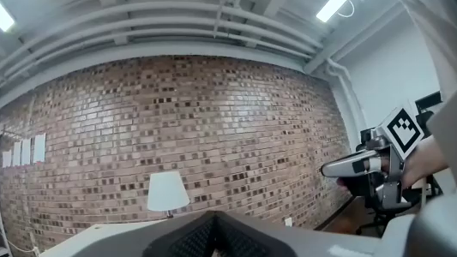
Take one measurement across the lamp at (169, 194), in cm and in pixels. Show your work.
True size ≈ 18.4 cm
Opposite edges: (148, 194), (187, 194)
Size in pixels = 187 − 148 = 39 px
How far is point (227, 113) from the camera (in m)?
1.239
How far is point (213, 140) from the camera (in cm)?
115.1
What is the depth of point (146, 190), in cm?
93.7
